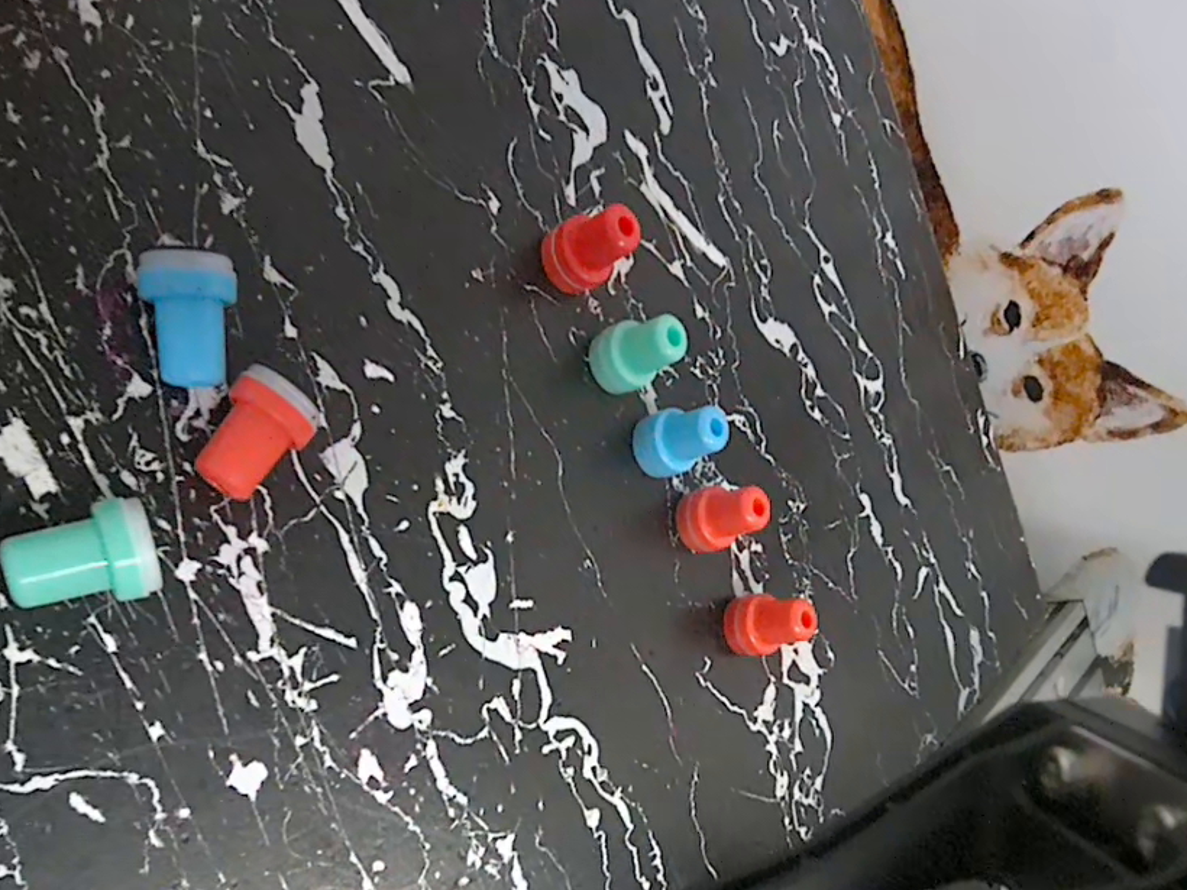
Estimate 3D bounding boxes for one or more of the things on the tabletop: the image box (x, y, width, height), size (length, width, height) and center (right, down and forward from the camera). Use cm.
- blue plastic nozzle: [136, 249, 101, 139], [3.2, 2.2, 2.6], [-12.0, -2.9, 30.2] cm
- red plastic nozzle: [195, 366, 122, 135], [3.1, 2.4, 2.6], [-10.4, 0.2, 30.5] cm
- red plastic nozzle: [541, 204, 102, 93], [2.2, 2.1, 3.7], [-0.3, -6.5, 40.0] cm
- blue plastic nozzle: [633, 405, 97, 74], [2.2, 2.1, 3.6], [3.4, 0.4, 41.0] cm
- red plastic nozzle: [677, 486, 93, 67], [2.1, 1.9, 3.5], [5.1, 3.4, 41.6] cm
- red plastic nozzle: [724, 595, 94, 62], [2.6, 2.2, 3.4], [7.5, 8.1, 42.3] cm

